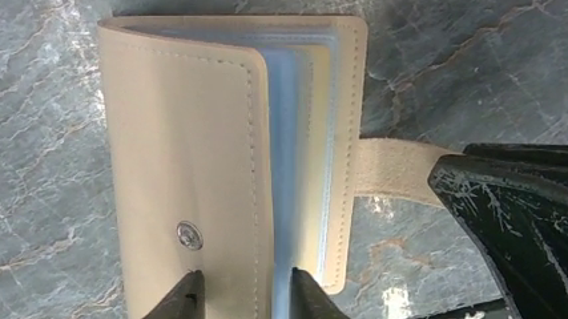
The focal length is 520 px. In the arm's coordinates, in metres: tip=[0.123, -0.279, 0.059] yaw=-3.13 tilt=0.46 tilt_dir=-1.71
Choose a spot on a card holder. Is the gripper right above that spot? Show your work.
Card holder: at (242, 164)
Going straight down, the gripper lands at: (245, 288)
Error right in the image ~ -0.001 m
Error up in the image ~ 0.038 m
Image right, in the arm's axes = (cos(yaw), sin(yaw)) = (cos(-3.13), sin(-3.13)) = (-1.000, -0.012)
Image up, in the arm's axes = (-sin(yaw), cos(yaw)) = (0.012, -1.000)
Move = error right * image right + error up * image up = -0.001 * (-1.000, -0.012) + 0.038 * (0.012, -1.000) = (0.001, -0.038) m
New position = tip + move = (0.123, -0.279) + (0.001, -0.038) = (0.124, -0.317) m
Length of the move = sqrt(0.001**2 + (-0.038)**2) = 0.038 m
Lined up (within 0.02 m)? 0.038 >= 0.02, so no
